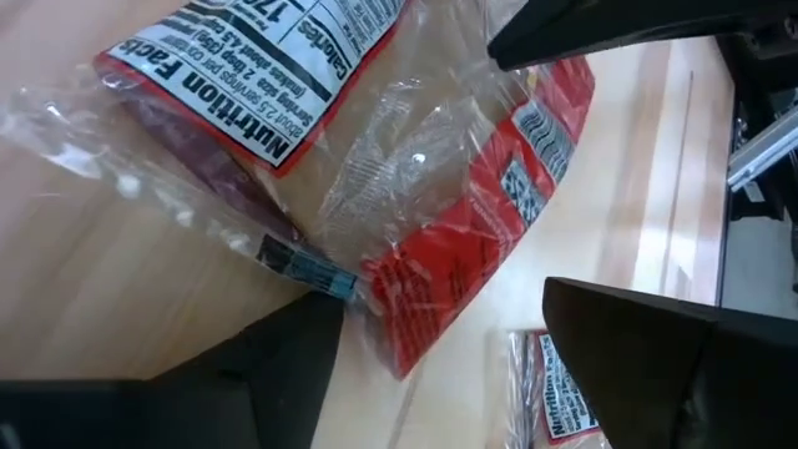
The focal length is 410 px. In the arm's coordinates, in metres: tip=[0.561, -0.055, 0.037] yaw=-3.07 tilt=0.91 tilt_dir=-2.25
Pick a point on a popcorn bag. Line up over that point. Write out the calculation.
Popcorn bag: pixel (333, 107)
Going straight down, the gripper lands at: (439, 298)
Offset right in the image ≈ -0.036 m
Offset up in the image ≈ 0.044 m
Image right, in the arm's axes = (cos(yaw), sin(yaw)) = (cos(-3.07), sin(-3.07)) = (-0.997, -0.072)
Image up, in the arm's axes = (-sin(yaw), cos(yaw)) = (0.072, -0.997)
Move = offset right · image right + offset up · image up = -0.036 · (-0.997, -0.072) + 0.044 · (0.072, -0.997) = (0.039, -0.041) m
Goal = tip + move = (0.561, -0.055) + (0.039, -0.041) = (0.600, -0.096) m
Length of the move = √(0.039² + (-0.041)²) = 0.057 m
Lined up already (within 0.02 m)? 0.057 ≥ 0.02, so no
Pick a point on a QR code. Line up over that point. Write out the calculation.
QR code: pixel (525, 195)
Going straight down, the gripper lands at: (439, 298)
Offset right in the image ≈ 0.022 m
Offset up in the image ≈ 0.031 m
Image right, in the arm's axes = (cos(yaw), sin(yaw)) = (cos(-3.07), sin(-3.07)) = (-0.997, -0.072)
Image up, in the arm's axes = (-sin(yaw), cos(yaw)) = (0.072, -0.997)
Move = offset right · image right + offset up · image up = 0.022 · (-0.997, -0.072) + 0.031 · (0.072, -0.997) = (-0.020, -0.032) m
Goal = tip + move = (0.561, -0.055) + (-0.020, -0.032) = (0.541, -0.087) m
Length of the move = √((-0.020)² + (-0.032)²) = 0.038 m
Lined up already (within 0.02 m)? 0.038 ≥ 0.02, so no
